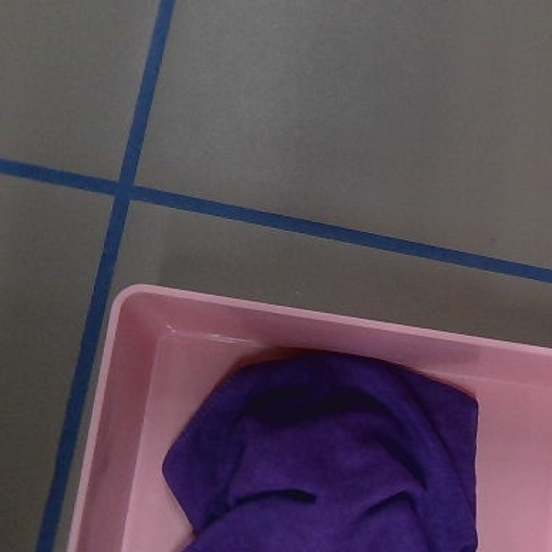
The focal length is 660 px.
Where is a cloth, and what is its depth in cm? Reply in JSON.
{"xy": [320, 475], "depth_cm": 37.7}
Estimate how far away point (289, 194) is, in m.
0.46
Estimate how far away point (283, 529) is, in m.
0.38
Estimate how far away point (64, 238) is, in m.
0.43
